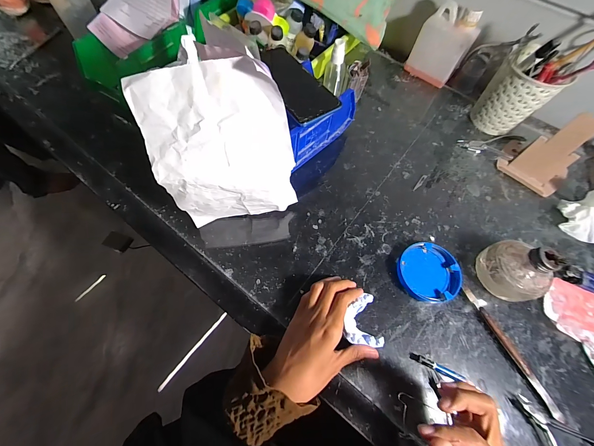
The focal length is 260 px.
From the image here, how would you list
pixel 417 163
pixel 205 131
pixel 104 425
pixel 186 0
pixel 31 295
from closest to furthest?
1. pixel 205 131
2. pixel 417 163
3. pixel 186 0
4. pixel 104 425
5. pixel 31 295

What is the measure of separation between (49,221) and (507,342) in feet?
5.08

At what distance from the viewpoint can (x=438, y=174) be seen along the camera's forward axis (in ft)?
1.41

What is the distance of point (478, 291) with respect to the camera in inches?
13.59

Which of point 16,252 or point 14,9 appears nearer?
point 14,9

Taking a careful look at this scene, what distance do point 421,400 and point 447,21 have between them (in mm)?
588

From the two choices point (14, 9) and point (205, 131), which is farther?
point (14, 9)

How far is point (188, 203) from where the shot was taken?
1.059 feet

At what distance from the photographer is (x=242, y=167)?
0.29 m

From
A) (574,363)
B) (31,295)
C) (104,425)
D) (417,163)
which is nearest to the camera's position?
(574,363)

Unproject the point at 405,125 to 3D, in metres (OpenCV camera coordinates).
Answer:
(0.197, -0.177, 0.475)

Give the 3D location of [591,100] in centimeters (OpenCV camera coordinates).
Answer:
(81.7, -33.8, 72.7)

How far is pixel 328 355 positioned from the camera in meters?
0.27

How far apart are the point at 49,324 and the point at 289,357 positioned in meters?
1.18

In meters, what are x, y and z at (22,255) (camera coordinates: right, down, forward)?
(-1.116, 0.133, 1.066)

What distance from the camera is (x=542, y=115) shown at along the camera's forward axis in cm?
94.3

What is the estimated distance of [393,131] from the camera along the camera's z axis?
467 mm

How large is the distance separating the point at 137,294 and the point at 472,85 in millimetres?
1215

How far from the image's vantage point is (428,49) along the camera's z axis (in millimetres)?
492

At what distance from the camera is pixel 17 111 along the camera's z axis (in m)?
0.45

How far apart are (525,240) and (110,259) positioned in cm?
129.7

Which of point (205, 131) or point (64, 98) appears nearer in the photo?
point (205, 131)

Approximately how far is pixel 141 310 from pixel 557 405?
114.3 centimetres
